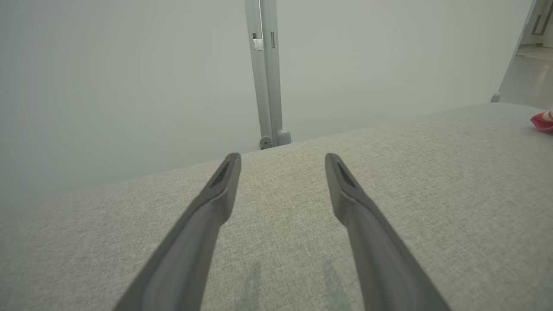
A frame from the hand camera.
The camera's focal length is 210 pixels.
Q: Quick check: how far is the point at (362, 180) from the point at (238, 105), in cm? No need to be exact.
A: ~41 centimetres
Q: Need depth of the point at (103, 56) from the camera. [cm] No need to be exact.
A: ~41 centimetres
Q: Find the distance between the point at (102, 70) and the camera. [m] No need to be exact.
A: ~0.42 metres
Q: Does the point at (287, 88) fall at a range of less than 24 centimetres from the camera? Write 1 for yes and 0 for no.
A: 0
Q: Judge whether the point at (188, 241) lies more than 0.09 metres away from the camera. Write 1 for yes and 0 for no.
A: 0
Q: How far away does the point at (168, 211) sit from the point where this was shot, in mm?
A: ~195 millimetres
